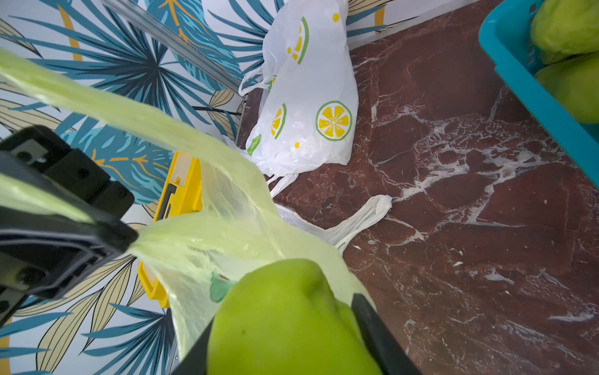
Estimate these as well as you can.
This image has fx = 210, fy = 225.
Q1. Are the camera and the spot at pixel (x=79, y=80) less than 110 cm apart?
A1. yes

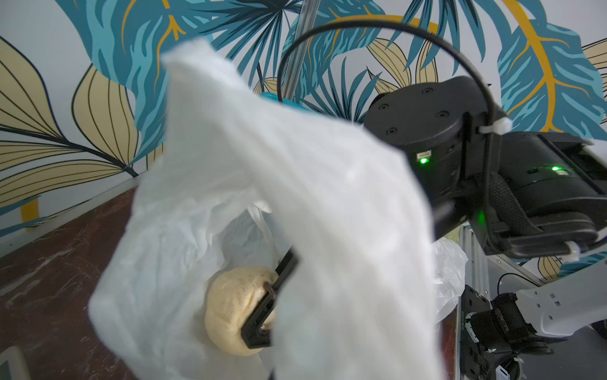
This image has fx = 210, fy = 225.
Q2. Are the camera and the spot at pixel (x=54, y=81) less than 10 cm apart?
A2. no

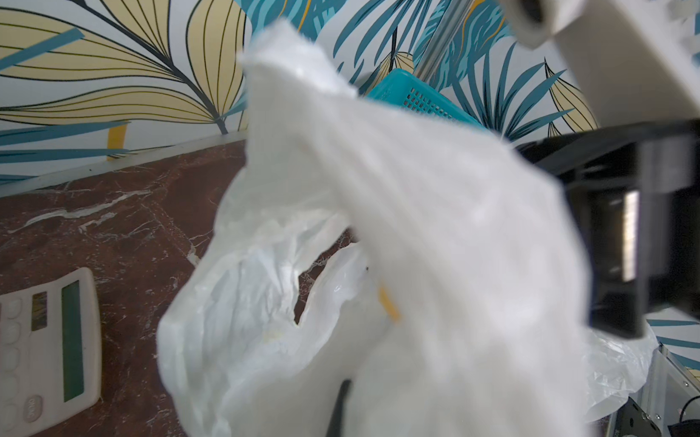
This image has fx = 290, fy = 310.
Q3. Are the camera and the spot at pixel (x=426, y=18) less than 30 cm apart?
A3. no

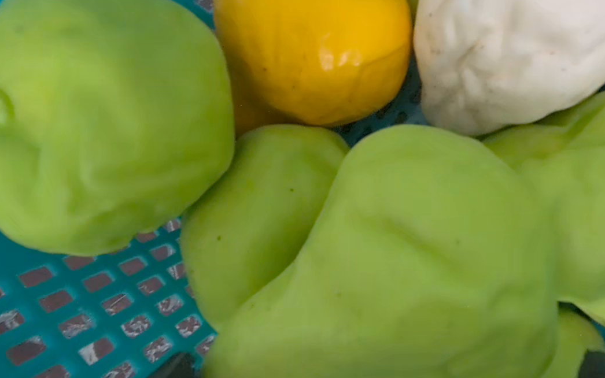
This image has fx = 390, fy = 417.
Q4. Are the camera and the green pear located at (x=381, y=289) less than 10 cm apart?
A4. yes

